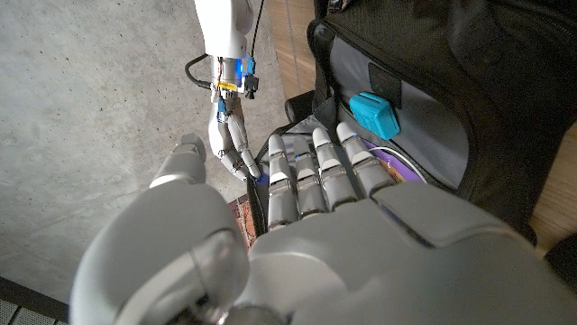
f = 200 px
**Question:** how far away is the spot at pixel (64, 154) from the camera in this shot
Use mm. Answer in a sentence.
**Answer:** I'd say 803 millimeters.

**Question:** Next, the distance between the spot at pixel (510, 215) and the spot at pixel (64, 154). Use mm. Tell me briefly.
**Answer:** approx 1245 millimeters

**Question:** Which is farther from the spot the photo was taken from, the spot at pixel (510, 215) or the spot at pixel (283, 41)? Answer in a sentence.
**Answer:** The spot at pixel (283, 41) is farther.

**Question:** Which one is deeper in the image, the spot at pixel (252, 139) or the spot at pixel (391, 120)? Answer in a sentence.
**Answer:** The spot at pixel (252, 139) is the more distant one.

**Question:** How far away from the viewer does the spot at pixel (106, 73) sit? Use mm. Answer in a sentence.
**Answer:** The camera is 723 millimeters from the spot at pixel (106, 73).

